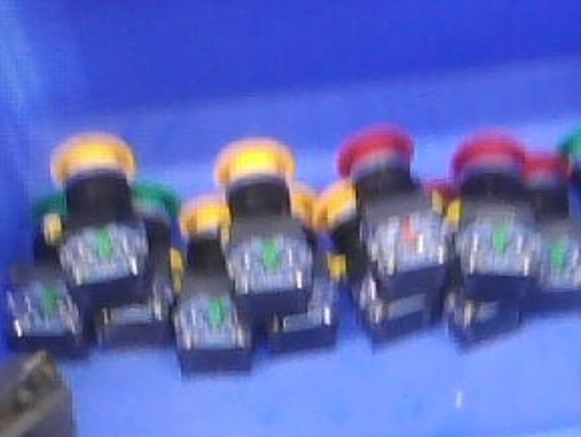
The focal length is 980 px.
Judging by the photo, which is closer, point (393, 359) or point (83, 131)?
point (393, 359)

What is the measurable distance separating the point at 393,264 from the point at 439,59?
0.568 feet

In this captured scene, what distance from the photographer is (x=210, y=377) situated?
451 mm

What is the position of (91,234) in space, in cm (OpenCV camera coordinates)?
(-8.5, 0.7, 42.7)

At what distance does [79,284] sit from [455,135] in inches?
8.83

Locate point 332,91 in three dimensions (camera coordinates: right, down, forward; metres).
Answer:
(0.024, -0.072, 0.555)

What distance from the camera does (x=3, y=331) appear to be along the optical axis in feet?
1.44

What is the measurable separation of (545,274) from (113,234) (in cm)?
19.1

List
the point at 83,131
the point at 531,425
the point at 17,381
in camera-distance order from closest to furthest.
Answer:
1. the point at 17,381
2. the point at 531,425
3. the point at 83,131

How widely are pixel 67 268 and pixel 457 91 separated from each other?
0.813ft

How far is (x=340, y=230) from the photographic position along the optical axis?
46.7 centimetres

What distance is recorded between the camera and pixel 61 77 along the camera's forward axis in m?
0.53

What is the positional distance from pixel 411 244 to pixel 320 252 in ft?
0.17

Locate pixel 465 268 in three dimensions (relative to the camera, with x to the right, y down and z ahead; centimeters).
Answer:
(7.4, 2.1, 41.7)

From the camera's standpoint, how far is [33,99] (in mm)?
527

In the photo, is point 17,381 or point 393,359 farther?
point 393,359

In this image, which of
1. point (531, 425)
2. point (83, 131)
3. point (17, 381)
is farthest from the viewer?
point (83, 131)

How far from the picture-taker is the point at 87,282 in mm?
419

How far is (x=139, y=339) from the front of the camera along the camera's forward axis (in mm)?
449

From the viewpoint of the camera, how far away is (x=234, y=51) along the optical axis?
52.6 cm

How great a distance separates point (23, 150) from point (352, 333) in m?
0.20

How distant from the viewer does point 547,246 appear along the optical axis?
0.45m
